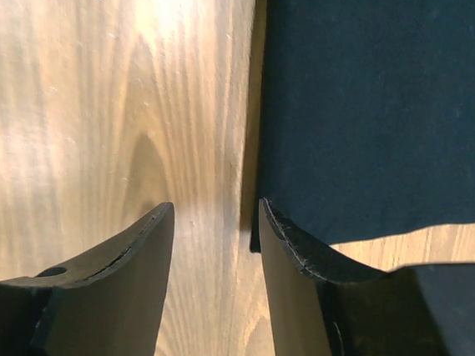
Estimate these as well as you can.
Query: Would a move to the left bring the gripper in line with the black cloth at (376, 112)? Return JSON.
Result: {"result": false}
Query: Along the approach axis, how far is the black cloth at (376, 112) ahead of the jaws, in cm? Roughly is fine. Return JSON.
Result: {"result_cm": 6}
